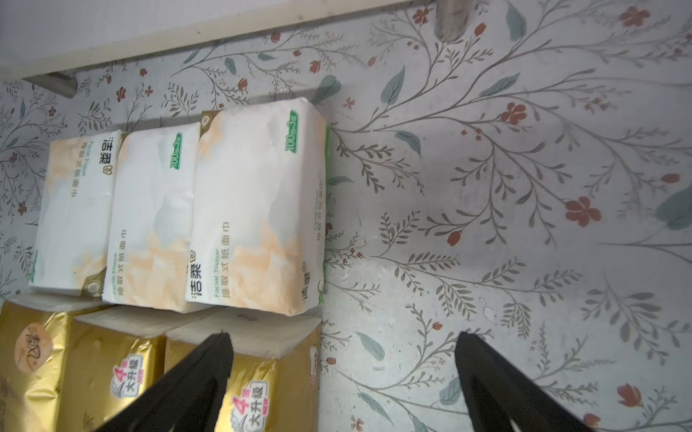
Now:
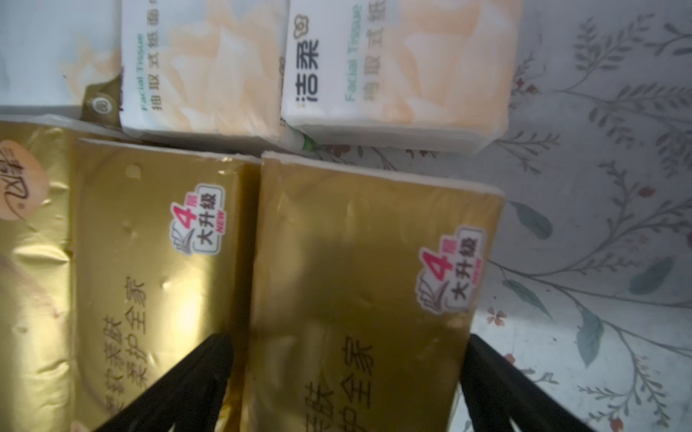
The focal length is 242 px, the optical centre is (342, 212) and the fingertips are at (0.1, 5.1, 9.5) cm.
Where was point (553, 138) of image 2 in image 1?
[375, 287]
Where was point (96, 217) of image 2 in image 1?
[75, 370]
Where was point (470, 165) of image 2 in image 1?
[328, 305]
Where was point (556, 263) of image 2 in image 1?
[390, 379]
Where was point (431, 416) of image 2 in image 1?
out of view
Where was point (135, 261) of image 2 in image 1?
[91, 402]
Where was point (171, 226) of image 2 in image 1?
[112, 380]
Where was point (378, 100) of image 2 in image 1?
[229, 297]
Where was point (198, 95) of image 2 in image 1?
[141, 289]
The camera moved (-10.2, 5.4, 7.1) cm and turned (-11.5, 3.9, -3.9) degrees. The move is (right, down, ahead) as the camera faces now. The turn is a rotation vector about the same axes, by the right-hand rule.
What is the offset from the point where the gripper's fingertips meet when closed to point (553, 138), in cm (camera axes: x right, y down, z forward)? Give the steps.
In image 1: (375, 287)
Lens distortion: small
With the camera's turn undone = (375, 287) rotated by (11.5, -3.9, 3.9) degrees = (354, 237)
Disparity in x = 354 - 553 = -199 px
Pixels from centre = 354 - 342 = 12 px
Depth = (focal length * move right - pixels from centre * move ahead) / disparity = (242 * (-10.2) - 12 * 7.1) / (-199) = (-2468.4 - 85.2) / (-199) = -2553.6 / (-199) = 12.8 cm
Right of the camera ≈ 11.1 cm
Down from the camera ≈ -3.7 cm
From the fingertips = (right, down, depth) - fingertips = (11.1, -3.7, 12.8) - (0.1, 5.1, 9.5) = (11.0, -8.8, 3.3) cm
Between the fingers? no
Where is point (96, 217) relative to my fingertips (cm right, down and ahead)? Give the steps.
In image 1: (75, 370)
Lens distortion: small, but non-square pixels can throw off triangulation
Depth by eye ≈ 10.1 cm
Right of the camera = (x - centre x) * depth / focal length = (96 - 342) * 10.1 / 242 = -10.3 cm
Down from the camera = (y - centre y) * depth / focal length = (217 - 212) * 10.1 / 242 = 0.2 cm
From the fingertips = (right, down, depth) - fingertips = (-10.3, 0.2, 10.1) - (0.1, 5.1, 9.5) = (-10.4, -4.9, 0.6) cm
Between the fingers? no
